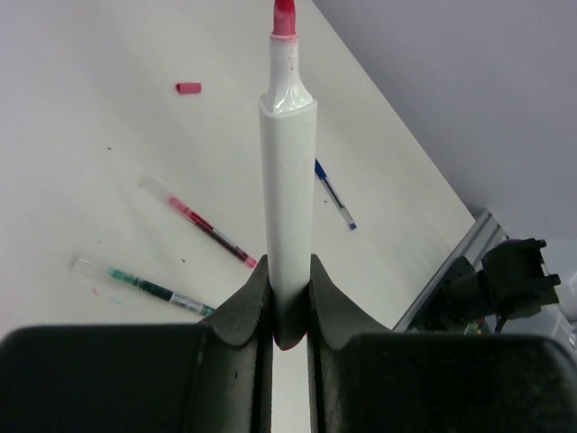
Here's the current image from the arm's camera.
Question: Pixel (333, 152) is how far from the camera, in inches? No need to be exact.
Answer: roughly 22 in

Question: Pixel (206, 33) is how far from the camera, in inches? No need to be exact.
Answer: roughly 20 in

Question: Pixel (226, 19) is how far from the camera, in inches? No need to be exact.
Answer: roughly 22 in

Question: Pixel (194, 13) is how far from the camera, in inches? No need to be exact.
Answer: roughly 21 in

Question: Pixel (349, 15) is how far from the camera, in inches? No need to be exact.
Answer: roughly 31 in

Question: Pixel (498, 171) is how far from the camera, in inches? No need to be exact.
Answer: roughly 28 in

